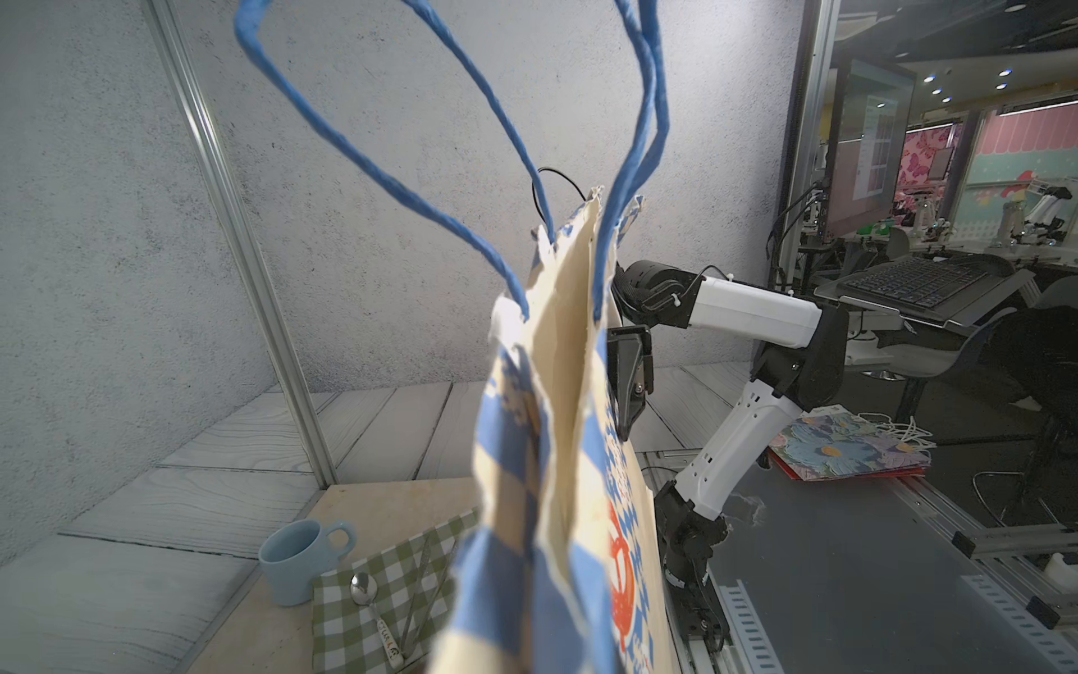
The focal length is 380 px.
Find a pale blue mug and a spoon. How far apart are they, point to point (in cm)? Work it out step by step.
Pale blue mug: at (297, 553), depth ≈ 63.3 cm
Spoon: at (365, 586), depth ≈ 59.8 cm
Gap in the image plane ≈ 13.5 cm
Depth gap = 63.3 - 59.8 = 3.5 cm
Total distance = √(gap in the image plane² + depth gap²) = √(13.5² + 3.5²) = 13.9 cm
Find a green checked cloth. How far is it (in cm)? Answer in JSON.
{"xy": [350, 651], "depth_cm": 52.1}
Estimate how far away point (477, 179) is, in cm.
67.7
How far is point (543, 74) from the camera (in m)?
0.621
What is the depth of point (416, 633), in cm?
54.1
